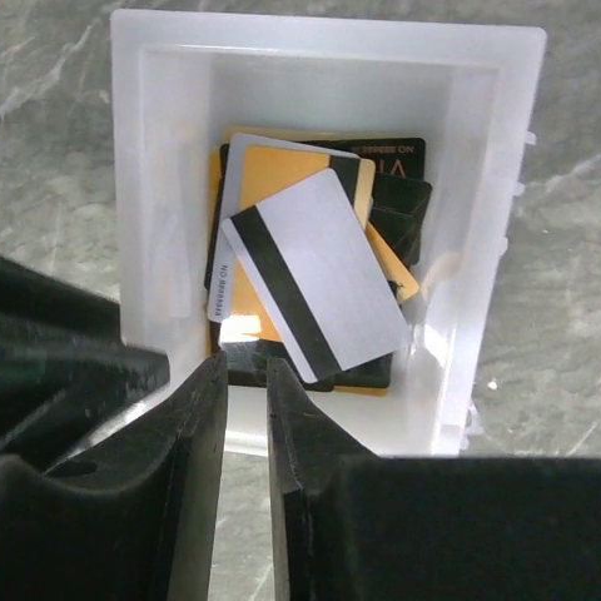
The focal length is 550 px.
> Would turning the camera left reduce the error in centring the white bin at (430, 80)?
no
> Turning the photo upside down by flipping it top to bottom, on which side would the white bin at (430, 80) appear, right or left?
right
